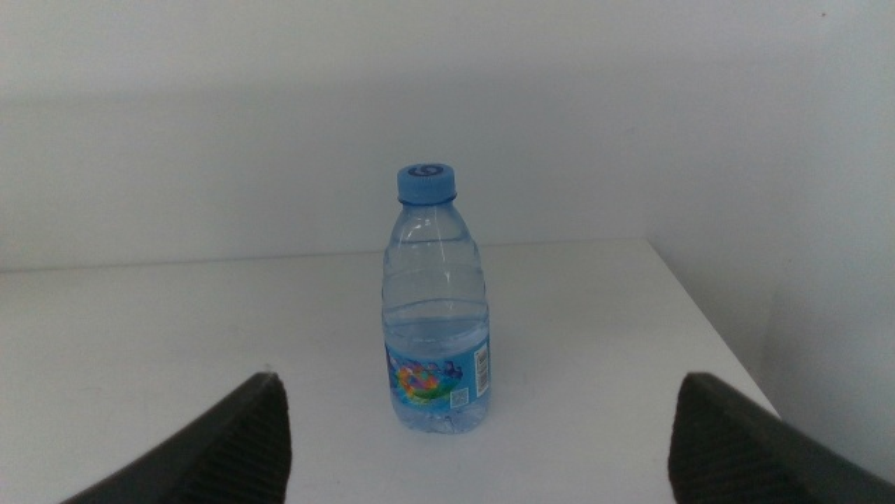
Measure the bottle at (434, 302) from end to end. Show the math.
Real size ≈ 16.5 cm
Edges: (431, 164), (438, 431)
Size in pixels = √((438 − 431)² + (431 − 164)²) = 267 px
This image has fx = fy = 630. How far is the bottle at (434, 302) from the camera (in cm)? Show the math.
Depth = focal length × real size ÷ size in pixels = 630 × 16.5 ÷ 267 = 38.9 cm
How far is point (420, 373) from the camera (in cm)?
37.4
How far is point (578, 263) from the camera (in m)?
0.626
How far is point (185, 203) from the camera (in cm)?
64.4
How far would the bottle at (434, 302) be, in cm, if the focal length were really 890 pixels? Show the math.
Depth = focal length × real size ÷ size in pixels = 890 × 16.5 ÷ 267 = 55.0 cm
